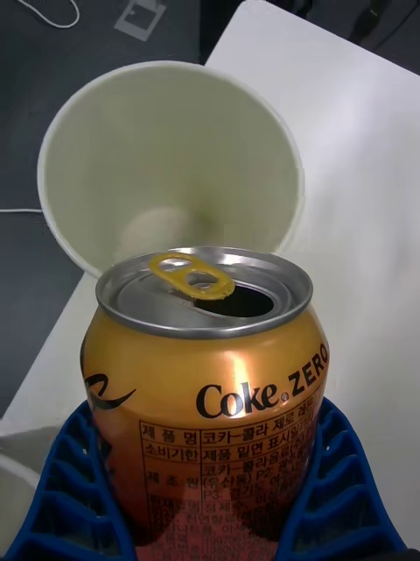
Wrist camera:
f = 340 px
Input: Is it the case that the surface at [163, 148] is closer to the camera than the surface at [278, 10]?
Output: yep
Input: Is it the case that the surface at [54, 379] is closer to the camera than the surface at [338, 135]?
Output: yep
Input: Is it the case that the surface at [44, 264] is closer to the camera than the surface at [329, 15]?
Output: yep
Input: Range to the surface at [144, 135] (inches)? Roughly is fine.
Output: 14 inches
Input: Could you tell me how far apart the surface at [278, 10] and the surface at [144, 135] really are (inches)? Roughly is fine.
Output: 20 inches
